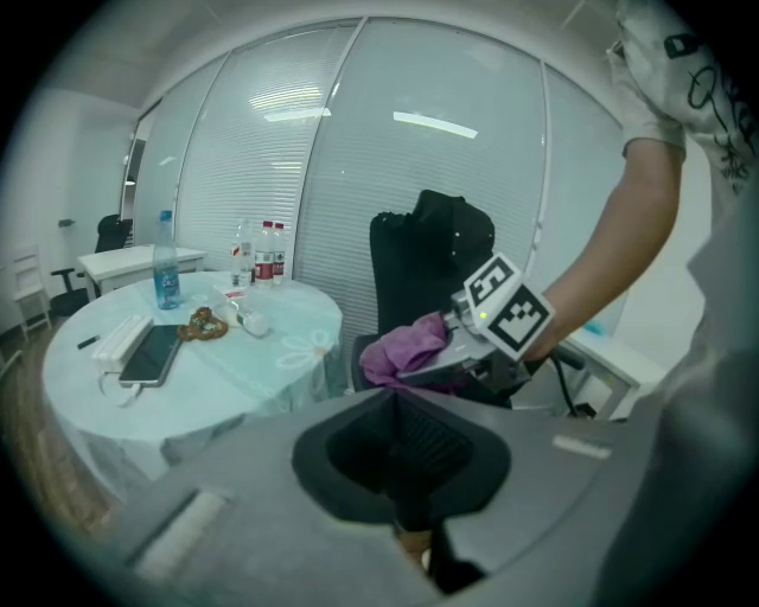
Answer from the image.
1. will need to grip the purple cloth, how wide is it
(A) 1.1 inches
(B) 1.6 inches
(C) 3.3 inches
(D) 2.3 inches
D
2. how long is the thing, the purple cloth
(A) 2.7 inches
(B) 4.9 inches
B
